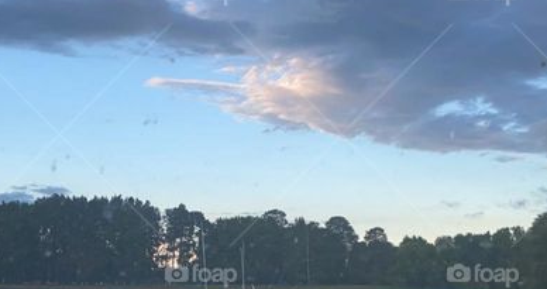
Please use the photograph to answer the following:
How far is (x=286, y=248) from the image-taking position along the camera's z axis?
6.83 meters

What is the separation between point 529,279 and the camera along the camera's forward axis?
508 cm

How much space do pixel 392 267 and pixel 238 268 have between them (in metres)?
1.44

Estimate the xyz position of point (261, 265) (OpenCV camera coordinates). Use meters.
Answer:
(-0.08, 0.82, 7.27)

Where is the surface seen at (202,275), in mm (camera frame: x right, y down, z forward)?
(-501, 924, 7537)

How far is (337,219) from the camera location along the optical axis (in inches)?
220

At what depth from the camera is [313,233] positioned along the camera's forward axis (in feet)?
20.8

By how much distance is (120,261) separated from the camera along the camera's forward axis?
811 centimetres

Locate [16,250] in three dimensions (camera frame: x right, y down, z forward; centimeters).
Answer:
(-176, 72, 722)

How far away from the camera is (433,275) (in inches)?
229

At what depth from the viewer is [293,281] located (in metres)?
7.56

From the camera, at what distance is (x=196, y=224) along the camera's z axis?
21.3 feet

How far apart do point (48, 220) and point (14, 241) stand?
27 cm

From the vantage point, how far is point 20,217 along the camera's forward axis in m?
6.77

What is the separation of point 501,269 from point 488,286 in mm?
477
